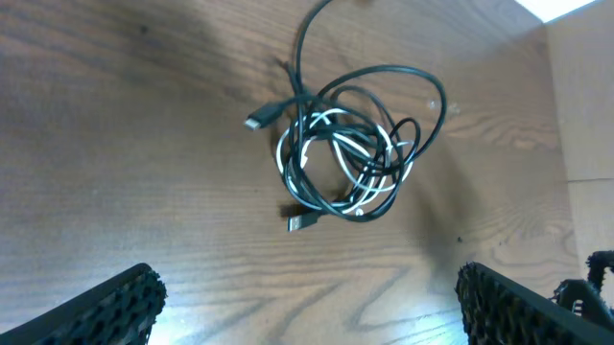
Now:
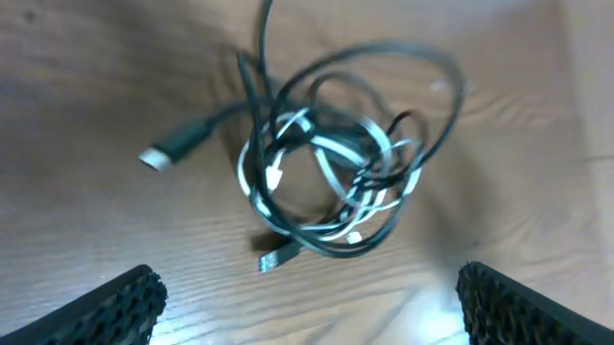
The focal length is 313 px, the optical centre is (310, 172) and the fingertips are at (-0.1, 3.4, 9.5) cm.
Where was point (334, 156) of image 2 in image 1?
[349, 149]
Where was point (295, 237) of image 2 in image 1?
[317, 206]
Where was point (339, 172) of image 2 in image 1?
[350, 162]
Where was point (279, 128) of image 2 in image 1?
[311, 122]
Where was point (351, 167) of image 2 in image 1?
[363, 158]
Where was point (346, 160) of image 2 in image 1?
[358, 153]
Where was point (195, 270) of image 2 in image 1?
[239, 224]
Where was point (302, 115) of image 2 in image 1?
[326, 115]
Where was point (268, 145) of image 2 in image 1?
[304, 132]
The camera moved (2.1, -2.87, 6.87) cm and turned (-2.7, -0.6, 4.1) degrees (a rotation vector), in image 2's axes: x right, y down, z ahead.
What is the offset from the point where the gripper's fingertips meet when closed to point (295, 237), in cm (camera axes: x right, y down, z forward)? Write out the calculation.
In image 1: (317, 206)
Lens distortion: small
Without the rotation = (317, 206) rotated by (2.7, 0.6, -4.1) degrees = (322, 190)
Parallax in y = 190 − 237 = -47 px
Pixels from centre = 190 − 172 = 18 px
Depth = (focal length × move down − pixels from centre × move ahead) / parallax = (313 × (-2.87) − 18 × 6.87) / (-47) = (-898.31 − 123.66) / (-47) = -1021.97 / (-47) = 21.7 cm
Right of the camera = (x − centre x) × depth / focal length = (295 − 310) × 21.7 / 313 = -1.0 cm
Down from the camera = (y − centre y) × depth / focal length = (237 − 172) × 21.7 / 313 = 4.5 cm
From the fingertips = (right, down, depth) − fingertips = (-1.0, 4.5, 21.7) − (-0.1, 3.4, 9.5) = (-0.9, 1.1, 12.2) cm
If I closed now, would that point be between the fingertips? no
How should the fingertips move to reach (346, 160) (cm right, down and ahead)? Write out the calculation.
In image 1: (358, 153)
Lens distortion: small
Without the rotation = (358, 153) rotated by (2.7, 0.6, -4.1) degrees = (360, 135)
Parallax in y = 135 − 160 = -25 px
Pixels from centre = 135 − 172 = -37 px
Depth = (focal length × move down − pixels from centre × move ahead) / parallax = (313 × (-2.87) − (-37) × 6.87) / (-25) = (-898.31 − (-254.19)) / (-25) = -644.12 / (-25) = 25.8 cm
Right of the camera = (x − centre x) × depth / focal length = (346 − 310) × 25.8 / 313 = 3.0 cm
Down from the camera = (y − centre y) × depth / focal length = (160 − 172) × 25.8 / 313 = -1.0 cm
From the fingertips = (right, down, depth) − fingertips = (3.0, -1.0, 25.8) − (-0.1, 3.4, 9.5) = (3.1, -4.4, 16.3) cm
If I closed now, would that point be between the fingertips? no
